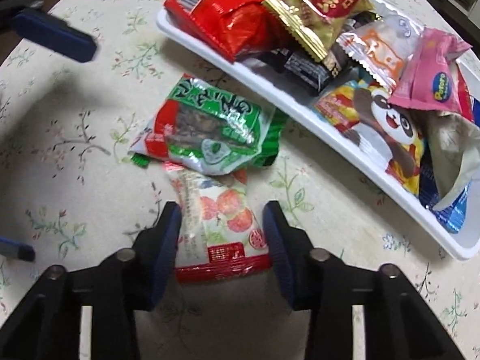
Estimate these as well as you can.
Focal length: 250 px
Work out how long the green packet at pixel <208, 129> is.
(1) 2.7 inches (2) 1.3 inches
(1)

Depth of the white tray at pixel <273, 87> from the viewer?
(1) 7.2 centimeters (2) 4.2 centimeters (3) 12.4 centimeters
(3)

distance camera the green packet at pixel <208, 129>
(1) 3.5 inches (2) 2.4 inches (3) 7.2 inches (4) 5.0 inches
(4)

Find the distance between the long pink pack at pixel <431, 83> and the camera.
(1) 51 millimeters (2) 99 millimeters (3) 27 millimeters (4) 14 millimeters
(2)

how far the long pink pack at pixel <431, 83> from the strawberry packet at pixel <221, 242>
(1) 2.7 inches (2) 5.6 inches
(2)

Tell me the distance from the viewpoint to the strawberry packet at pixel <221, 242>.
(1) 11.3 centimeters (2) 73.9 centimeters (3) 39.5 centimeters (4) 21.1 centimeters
(1)

